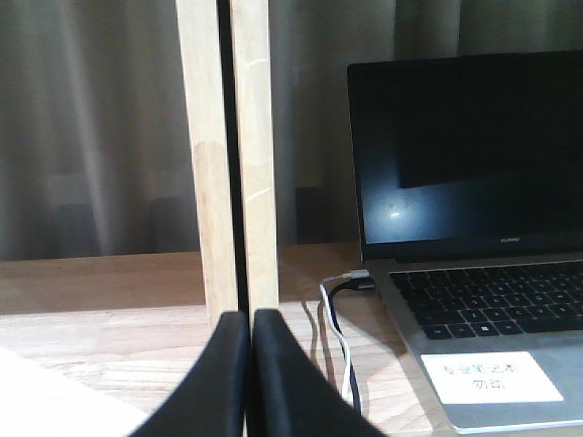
distance gripper fingertips→the paper seen at (478, 378)? The fingertips are 29.7cm from the paper seen at (478, 378).
